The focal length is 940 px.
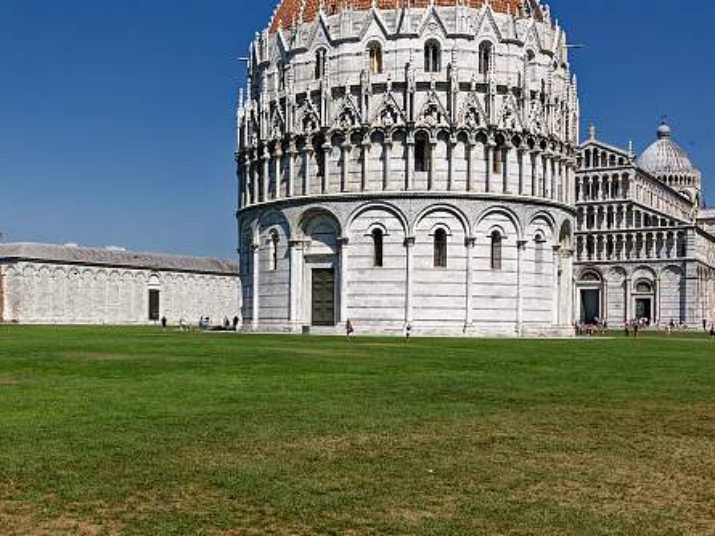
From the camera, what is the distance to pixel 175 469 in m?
10.2

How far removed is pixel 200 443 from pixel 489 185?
4640cm

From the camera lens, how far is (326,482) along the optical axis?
9947 mm

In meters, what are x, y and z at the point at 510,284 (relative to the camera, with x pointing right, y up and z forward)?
(8.85, -1.07, 57.08)

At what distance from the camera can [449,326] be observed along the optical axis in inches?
2191

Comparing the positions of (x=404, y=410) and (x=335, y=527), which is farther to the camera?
(x=404, y=410)

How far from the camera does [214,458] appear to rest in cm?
1094

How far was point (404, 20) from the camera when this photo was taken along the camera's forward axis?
57.2m

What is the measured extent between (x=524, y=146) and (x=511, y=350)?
23521 mm

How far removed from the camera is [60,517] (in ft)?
26.3

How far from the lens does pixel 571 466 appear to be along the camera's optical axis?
37.2 feet

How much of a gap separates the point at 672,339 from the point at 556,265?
8.43 meters

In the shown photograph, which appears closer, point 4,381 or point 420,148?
point 4,381

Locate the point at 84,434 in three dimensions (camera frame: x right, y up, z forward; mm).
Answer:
(-3680, -2238, 12209)

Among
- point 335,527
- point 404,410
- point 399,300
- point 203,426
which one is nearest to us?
point 335,527

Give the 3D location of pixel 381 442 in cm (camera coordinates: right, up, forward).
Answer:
(30, -234, 1259)

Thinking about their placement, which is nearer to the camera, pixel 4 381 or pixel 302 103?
pixel 4 381

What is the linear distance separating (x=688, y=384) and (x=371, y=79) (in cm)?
3723

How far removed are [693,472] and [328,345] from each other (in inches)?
1093

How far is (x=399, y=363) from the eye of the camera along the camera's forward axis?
89.5 feet

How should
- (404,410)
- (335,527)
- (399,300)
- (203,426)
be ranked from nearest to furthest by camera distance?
(335,527), (203,426), (404,410), (399,300)

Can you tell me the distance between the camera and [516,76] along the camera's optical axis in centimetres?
5824

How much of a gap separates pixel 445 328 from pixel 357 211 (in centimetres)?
860
